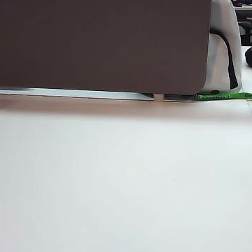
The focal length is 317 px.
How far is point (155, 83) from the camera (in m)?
0.687
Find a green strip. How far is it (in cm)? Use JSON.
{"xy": [250, 97], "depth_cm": 73.7}
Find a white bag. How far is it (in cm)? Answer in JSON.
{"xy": [224, 57], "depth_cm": 73.0}
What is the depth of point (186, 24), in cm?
62.6
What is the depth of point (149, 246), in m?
0.322
